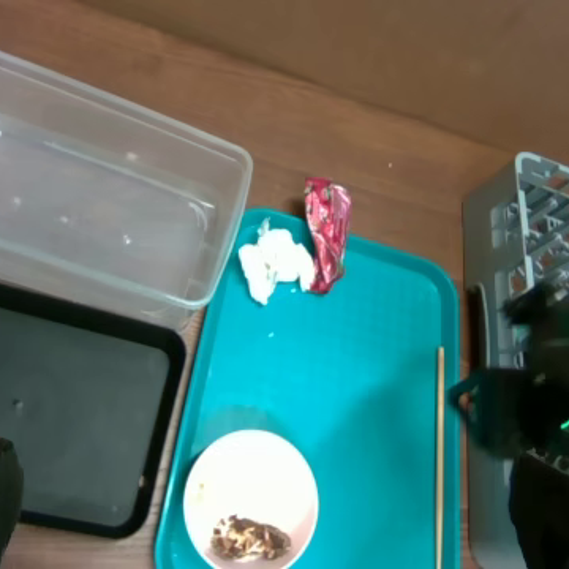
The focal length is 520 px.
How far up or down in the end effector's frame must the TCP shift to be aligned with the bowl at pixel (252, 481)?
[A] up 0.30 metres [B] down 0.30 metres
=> [B] down 0.30 metres
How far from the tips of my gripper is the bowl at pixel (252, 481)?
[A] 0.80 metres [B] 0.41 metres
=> [B] 0.41 metres
